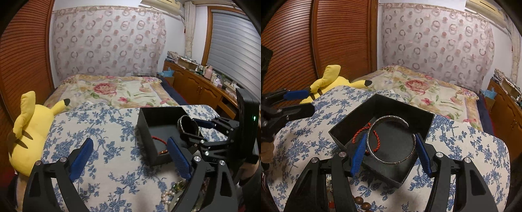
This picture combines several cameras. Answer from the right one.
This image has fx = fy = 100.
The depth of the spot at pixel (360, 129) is 8.0 in.
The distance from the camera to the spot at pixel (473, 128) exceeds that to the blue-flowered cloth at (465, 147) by 1.4 in.
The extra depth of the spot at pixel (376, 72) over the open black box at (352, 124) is 38.8 in.
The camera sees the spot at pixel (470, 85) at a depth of 57.4 in.
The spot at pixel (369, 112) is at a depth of 8.3 in.
